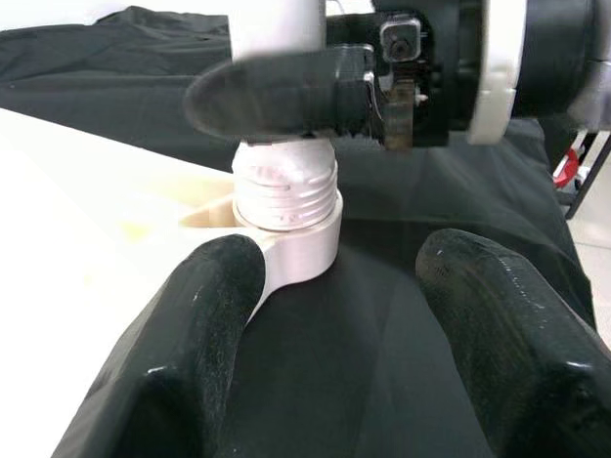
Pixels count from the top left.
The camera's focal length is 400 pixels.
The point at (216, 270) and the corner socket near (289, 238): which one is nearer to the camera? point at (216, 270)
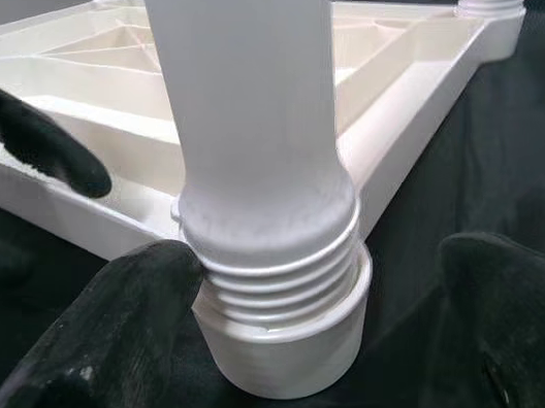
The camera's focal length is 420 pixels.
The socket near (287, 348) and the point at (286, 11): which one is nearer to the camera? point at (286, 11)
